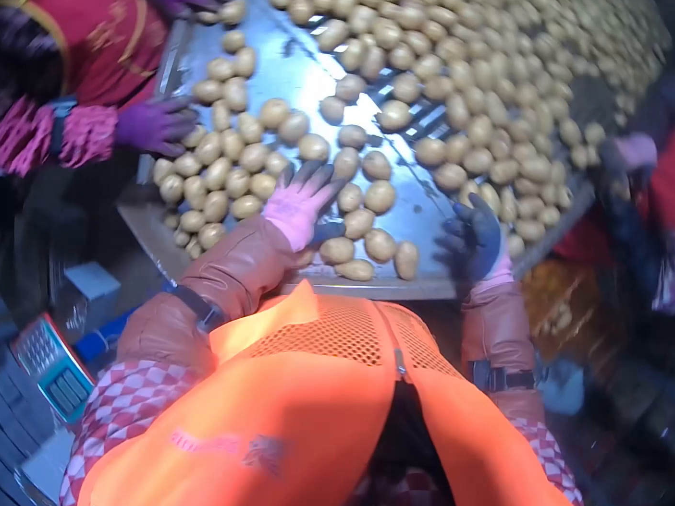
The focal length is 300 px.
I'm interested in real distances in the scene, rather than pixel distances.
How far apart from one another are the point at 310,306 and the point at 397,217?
0.942 ft

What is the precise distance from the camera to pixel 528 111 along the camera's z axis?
45.8cm

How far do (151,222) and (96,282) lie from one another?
36.14 inches

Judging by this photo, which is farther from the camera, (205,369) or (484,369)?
(484,369)

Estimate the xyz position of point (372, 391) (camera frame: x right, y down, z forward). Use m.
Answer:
(0.028, 0.107, 0.210)

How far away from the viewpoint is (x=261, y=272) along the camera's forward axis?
0.382 meters

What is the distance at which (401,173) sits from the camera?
20.86 inches

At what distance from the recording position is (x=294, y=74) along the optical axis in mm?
489

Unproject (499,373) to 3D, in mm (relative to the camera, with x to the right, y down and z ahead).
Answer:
(227, 170, 344)

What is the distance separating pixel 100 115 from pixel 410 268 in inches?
24.58

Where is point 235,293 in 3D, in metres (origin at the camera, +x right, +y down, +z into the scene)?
(-0.127, 0.053, 0.355)

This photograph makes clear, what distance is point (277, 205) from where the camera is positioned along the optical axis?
46.1 cm

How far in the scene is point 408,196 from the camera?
0.539 metres

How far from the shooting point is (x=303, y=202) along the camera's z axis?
471 mm

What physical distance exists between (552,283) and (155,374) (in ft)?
3.631

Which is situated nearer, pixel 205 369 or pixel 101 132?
pixel 205 369

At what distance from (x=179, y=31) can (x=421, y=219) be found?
64.5 centimetres

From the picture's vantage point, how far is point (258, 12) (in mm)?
452

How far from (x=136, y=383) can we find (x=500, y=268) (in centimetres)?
46.1

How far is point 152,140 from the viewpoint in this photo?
429 millimetres
